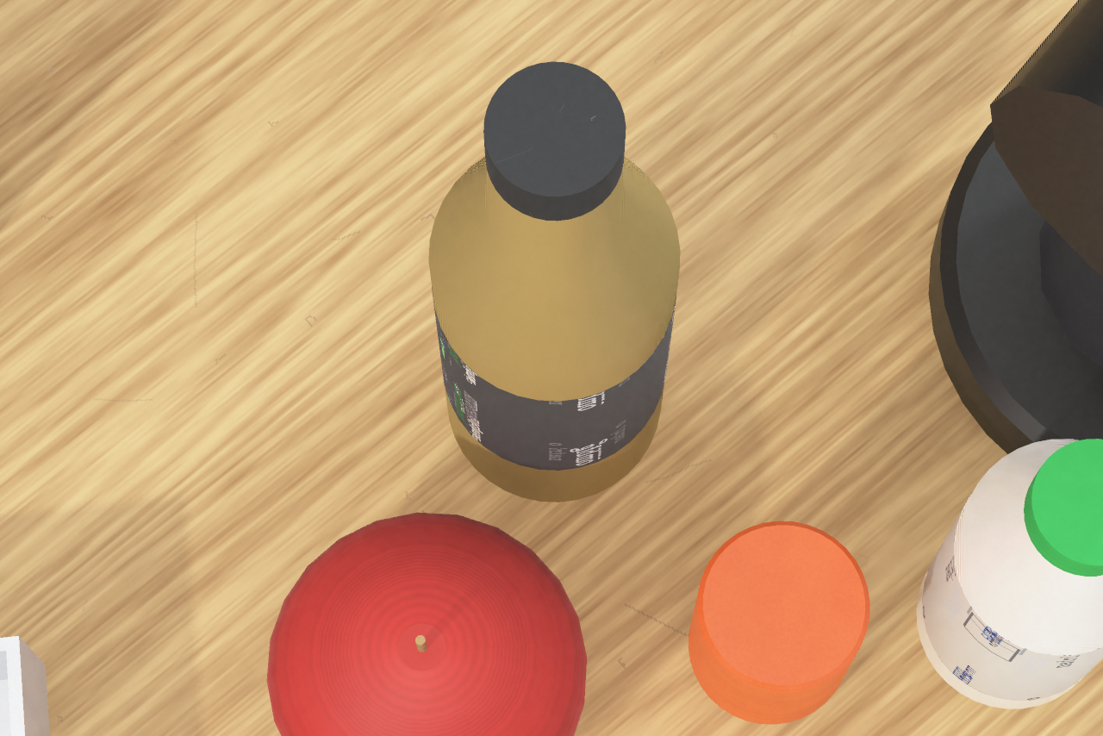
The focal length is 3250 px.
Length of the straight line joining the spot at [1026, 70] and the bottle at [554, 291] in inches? 4.6 inches.
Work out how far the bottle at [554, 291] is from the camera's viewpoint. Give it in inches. 29.0 inches.
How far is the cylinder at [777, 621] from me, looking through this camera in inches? 32.7 inches.
